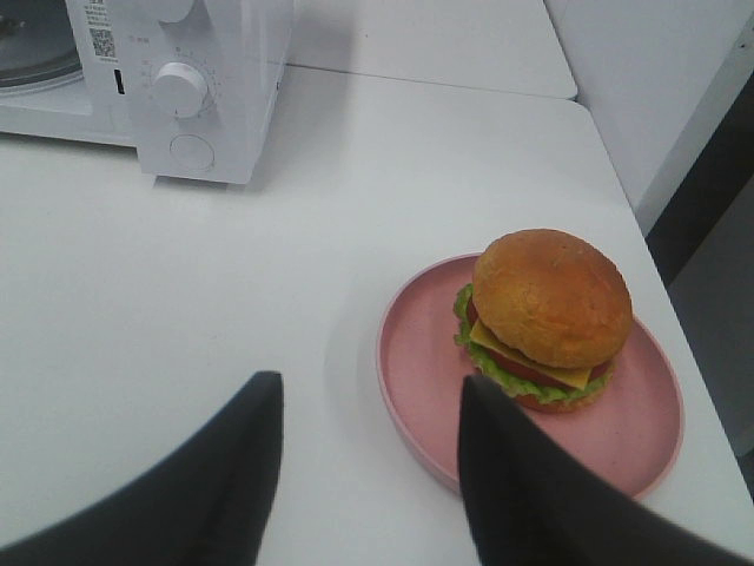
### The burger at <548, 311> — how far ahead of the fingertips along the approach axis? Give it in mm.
210 millimetres

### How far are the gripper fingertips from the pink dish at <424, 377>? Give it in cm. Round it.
28 centimetres

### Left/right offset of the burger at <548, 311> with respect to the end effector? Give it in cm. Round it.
right: 10 centimetres

